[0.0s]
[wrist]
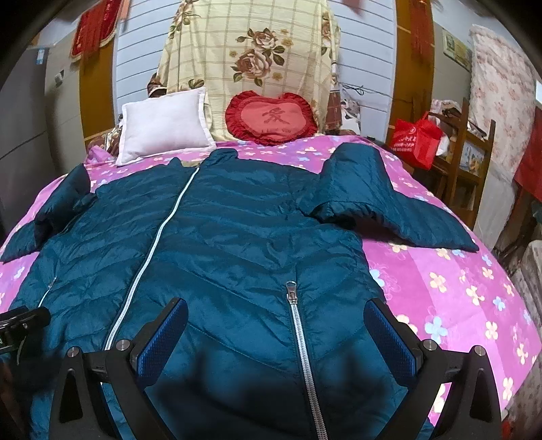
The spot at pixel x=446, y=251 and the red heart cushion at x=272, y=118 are 92.3 cm apart.
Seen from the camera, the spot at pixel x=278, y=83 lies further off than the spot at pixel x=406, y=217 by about 55.5 cm.
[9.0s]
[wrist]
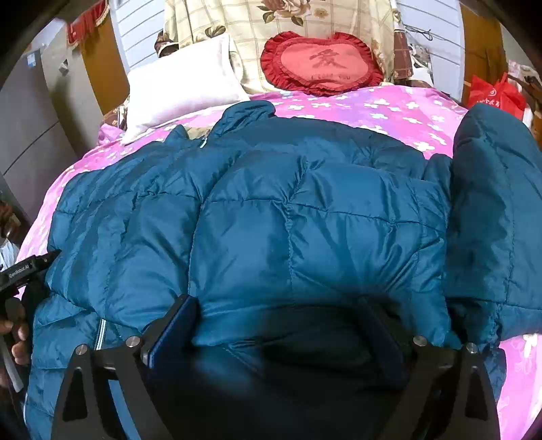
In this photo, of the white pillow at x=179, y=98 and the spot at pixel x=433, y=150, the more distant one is the white pillow at x=179, y=98.
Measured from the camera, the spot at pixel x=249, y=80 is 61.6 cm away.
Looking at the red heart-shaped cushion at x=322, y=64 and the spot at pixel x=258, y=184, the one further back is the red heart-shaped cushion at x=322, y=64.
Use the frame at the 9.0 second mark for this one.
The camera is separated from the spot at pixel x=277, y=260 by 11.3 cm.
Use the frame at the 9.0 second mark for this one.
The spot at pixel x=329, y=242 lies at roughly 11.5 cm from the camera.
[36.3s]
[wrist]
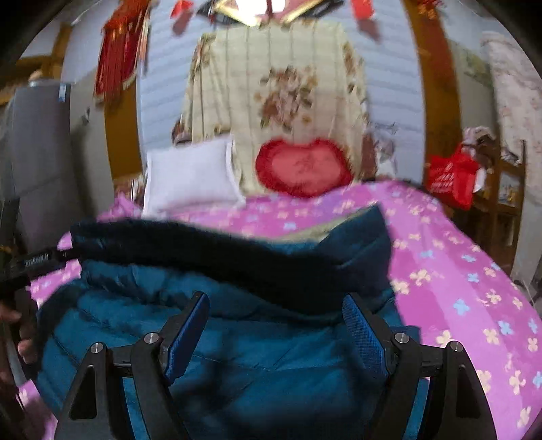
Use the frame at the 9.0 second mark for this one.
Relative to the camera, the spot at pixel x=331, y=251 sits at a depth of 11.3 cm.
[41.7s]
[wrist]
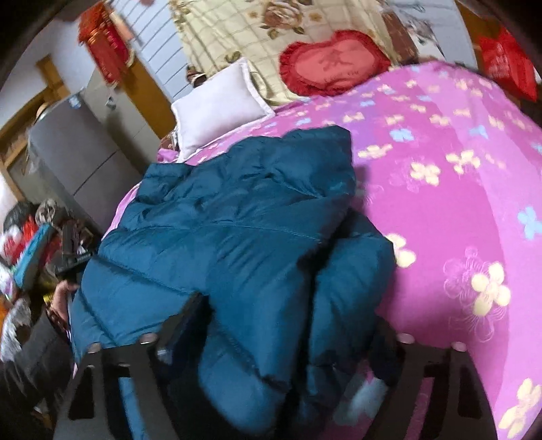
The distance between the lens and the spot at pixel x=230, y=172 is 19.6 cm.
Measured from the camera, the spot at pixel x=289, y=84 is 70.9 cm away.
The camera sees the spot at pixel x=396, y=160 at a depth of 19.6 cm.
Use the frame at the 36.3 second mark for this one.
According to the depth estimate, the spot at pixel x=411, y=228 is 49.5 cm from the camera.
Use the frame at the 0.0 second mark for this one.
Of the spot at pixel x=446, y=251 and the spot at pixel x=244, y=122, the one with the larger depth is the spot at pixel x=244, y=122.
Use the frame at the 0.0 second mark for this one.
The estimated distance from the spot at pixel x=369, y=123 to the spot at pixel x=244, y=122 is 78.5 cm.
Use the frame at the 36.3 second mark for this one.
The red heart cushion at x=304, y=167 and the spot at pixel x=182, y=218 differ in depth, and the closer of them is the spot at pixel x=182, y=218.
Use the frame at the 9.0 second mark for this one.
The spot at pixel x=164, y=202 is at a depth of 15.1 cm.
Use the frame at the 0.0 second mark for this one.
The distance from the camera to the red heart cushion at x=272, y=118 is 90.0 cm.
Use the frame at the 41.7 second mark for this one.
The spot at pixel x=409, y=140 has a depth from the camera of 20.8 cm.
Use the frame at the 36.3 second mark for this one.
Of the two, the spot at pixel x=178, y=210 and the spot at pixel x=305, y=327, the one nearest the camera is the spot at pixel x=305, y=327.
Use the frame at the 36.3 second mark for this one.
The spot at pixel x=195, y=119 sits 83.7 cm from the camera.
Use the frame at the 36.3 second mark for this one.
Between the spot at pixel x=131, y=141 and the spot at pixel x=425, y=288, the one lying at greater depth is the spot at pixel x=131, y=141.
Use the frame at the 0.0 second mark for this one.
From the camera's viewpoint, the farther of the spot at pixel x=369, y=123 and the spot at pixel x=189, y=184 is the spot at pixel x=369, y=123.
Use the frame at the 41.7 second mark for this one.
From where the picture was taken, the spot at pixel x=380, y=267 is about 10.1 cm away.
